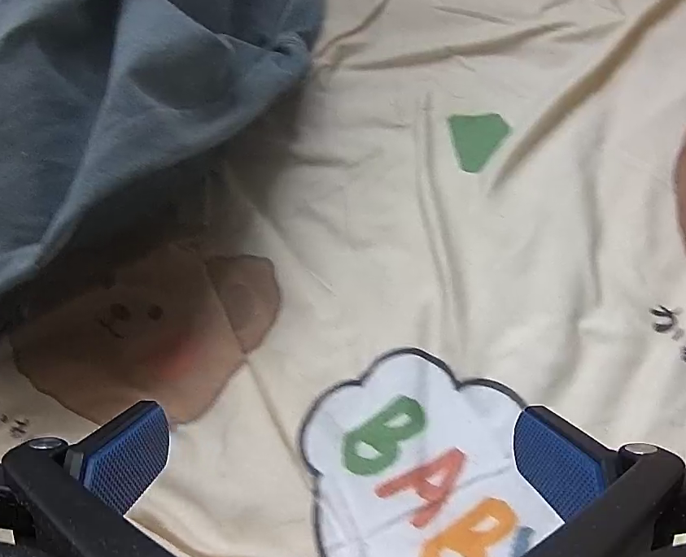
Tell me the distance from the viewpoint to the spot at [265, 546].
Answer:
0.279 metres
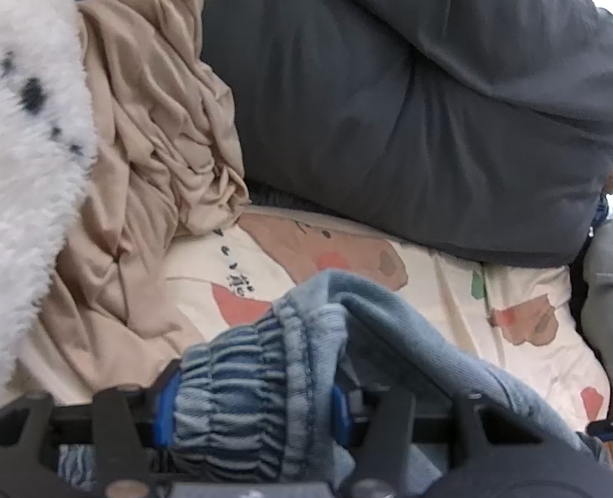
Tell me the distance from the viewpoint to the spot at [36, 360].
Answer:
0.166 metres
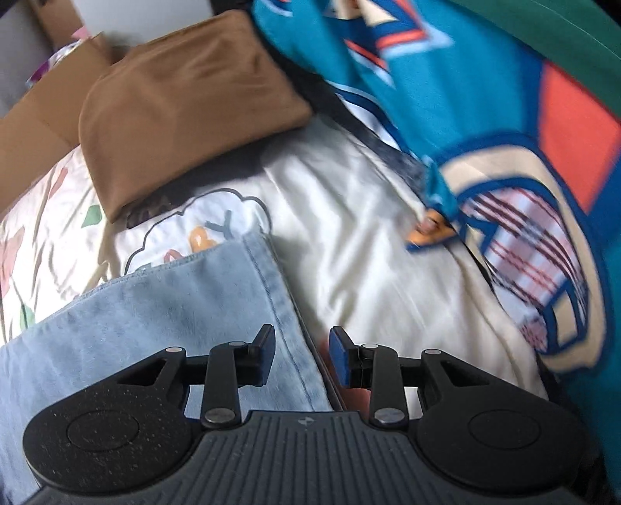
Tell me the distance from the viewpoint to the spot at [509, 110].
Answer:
0.116 metres
